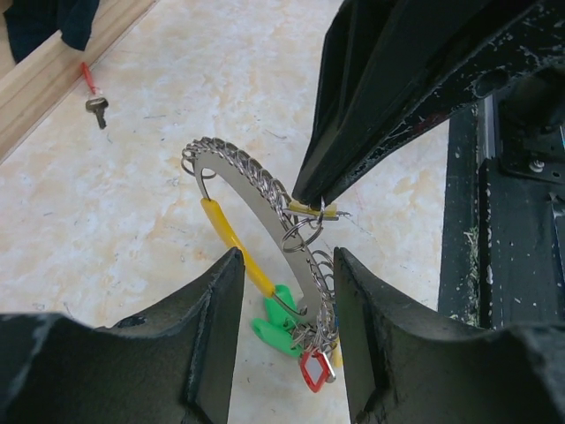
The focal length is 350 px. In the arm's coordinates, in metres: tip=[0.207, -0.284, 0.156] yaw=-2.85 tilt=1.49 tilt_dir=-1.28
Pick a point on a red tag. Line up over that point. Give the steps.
Red tag: pixel (314, 367)
Where the gripper would land: (293, 331)
Gap right in the picture ≈ 0.013 m
Gap up in the picture ≈ -0.025 m
Picture right, in the arm's axes = (cos(yaw), sin(yaw)) = (cos(-2.85), sin(-2.85)) = (-0.958, -0.287)
Picture up, in the arm's axes = (-sin(yaw), cos(yaw)) = (0.287, -0.958)
Move = gap right · picture right + gap up · picture up = 0.013 · (-0.958, -0.287) + (-0.025) · (0.287, -0.958) = (-0.020, 0.020) m
Goal = tip + move = (0.207, -0.284) + (-0.020, 0.020) = (0.187, -0.264) m
Distance to move = √((-0.020)² + 0.020²) = 0.028 m
Already lined up (within 0.02 m)? 0.028 ≥ 0.02, so no
